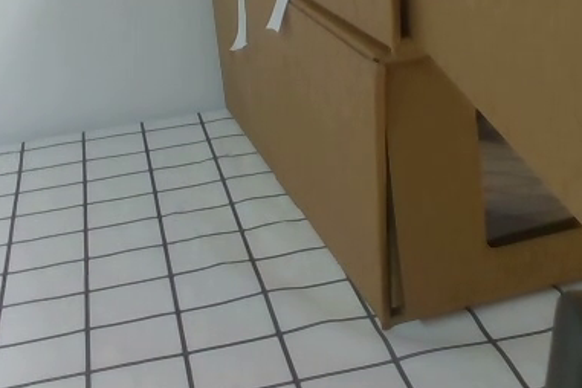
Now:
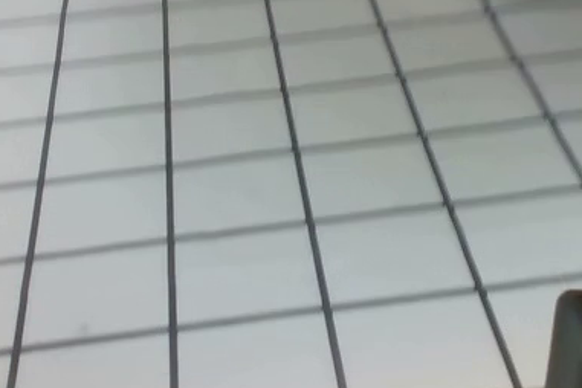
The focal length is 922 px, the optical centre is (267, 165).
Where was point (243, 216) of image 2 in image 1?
out of view
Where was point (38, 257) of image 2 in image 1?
out of view
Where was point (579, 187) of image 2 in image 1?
out of view
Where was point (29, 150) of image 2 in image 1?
out of view
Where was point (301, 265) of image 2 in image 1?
out of view
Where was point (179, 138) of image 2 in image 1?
out of view
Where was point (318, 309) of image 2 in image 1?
out of view
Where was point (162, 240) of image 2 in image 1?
out of view
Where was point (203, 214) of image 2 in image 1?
out of view
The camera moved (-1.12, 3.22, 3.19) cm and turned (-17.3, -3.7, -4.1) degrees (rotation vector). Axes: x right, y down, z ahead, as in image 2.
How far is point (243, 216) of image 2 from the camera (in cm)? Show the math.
In image 1: out of view, so can't triangulate
Depth by eye ≈ 32.0 cm
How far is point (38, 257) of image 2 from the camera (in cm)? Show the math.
In image 1: out of view, so can't triangulate
Depth by eye ≈ 31.2 cm
